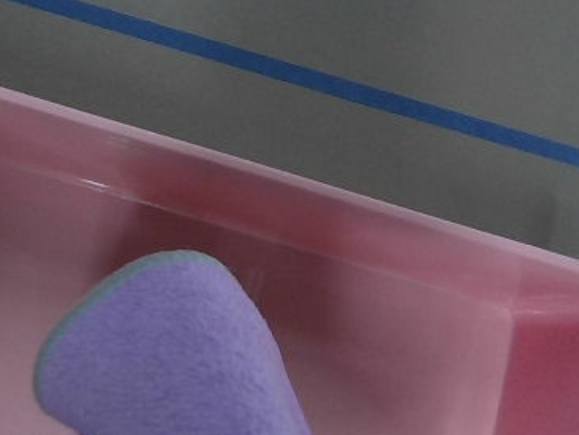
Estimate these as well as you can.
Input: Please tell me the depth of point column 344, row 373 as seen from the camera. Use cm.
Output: 36 centimetres
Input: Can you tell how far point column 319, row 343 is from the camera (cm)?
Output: 36 centimetres
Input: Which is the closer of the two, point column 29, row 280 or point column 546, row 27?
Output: Point column 29, row 280
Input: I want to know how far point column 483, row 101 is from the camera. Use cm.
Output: 40 centimetres
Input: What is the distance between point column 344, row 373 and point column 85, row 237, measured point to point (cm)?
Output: 14 centimetres
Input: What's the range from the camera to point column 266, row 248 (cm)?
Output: 36 centimetres
